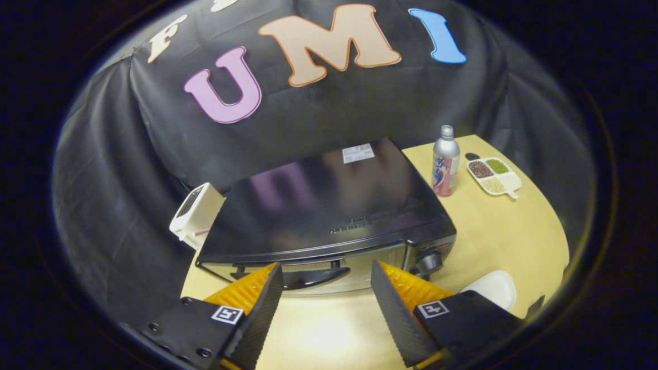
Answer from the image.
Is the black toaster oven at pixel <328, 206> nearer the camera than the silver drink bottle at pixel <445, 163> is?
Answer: Yes
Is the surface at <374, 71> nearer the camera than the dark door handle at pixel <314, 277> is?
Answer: No
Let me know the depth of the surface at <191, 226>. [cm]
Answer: It's about 37.9 cm away.
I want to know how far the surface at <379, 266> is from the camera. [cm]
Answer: It's about 11.7 cm away.
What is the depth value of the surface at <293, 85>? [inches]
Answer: About 20.1 in from the camera.
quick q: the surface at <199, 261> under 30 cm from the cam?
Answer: Yes
